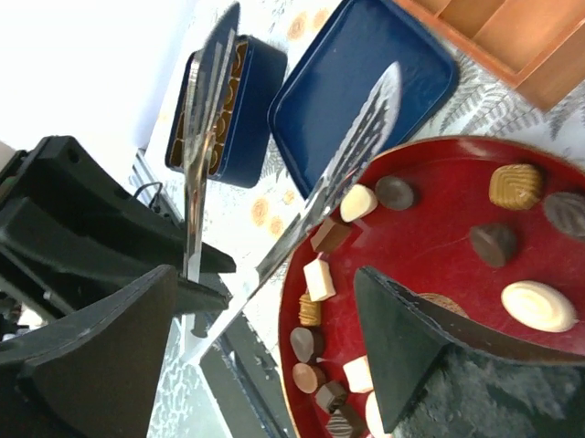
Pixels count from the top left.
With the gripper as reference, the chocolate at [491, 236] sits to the right.
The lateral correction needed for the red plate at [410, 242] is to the right.
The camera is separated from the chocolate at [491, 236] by 10.0 inches.
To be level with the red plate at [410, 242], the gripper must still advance 4.4 inches.
